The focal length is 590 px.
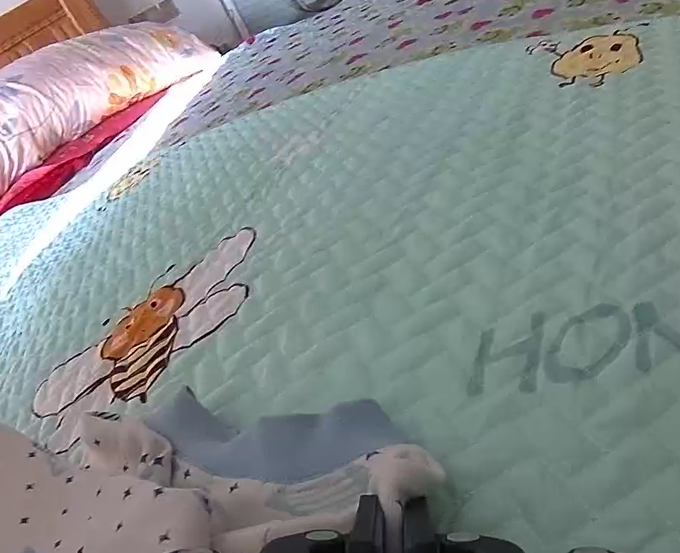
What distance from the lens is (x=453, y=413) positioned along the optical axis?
19.1 cm

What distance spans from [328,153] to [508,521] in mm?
361

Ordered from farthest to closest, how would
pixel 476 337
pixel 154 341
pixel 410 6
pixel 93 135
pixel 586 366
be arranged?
pixel 93 135 > pixel 410 6 > pixel 154 341 > pixel 476 337 > pixel 586 366

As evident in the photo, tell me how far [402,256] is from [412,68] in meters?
0.35

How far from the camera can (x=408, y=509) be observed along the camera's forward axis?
12.0cm

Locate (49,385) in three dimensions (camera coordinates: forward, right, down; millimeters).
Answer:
(375, -207, 69)

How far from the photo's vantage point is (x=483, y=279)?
0.24m

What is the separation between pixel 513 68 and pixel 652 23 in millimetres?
139

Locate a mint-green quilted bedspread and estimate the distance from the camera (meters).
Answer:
(554, 188), 0.279 meters

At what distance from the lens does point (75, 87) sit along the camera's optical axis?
1.24 m

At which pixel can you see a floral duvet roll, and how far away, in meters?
[3,147], 1.096 meters

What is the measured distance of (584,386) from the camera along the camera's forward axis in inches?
6.82

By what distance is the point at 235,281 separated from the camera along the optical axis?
13.80 inches

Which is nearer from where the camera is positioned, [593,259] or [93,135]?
[593,259]

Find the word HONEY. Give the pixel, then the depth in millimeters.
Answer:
[648, 345], 174 millimeters

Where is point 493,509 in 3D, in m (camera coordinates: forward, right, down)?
(0.153, 0.043, 0.066)

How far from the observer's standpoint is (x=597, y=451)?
0.499 ft

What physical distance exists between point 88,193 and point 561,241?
2.712 feet

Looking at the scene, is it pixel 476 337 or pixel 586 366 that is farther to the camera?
pixel 476 337

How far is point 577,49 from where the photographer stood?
43.7 centimetres
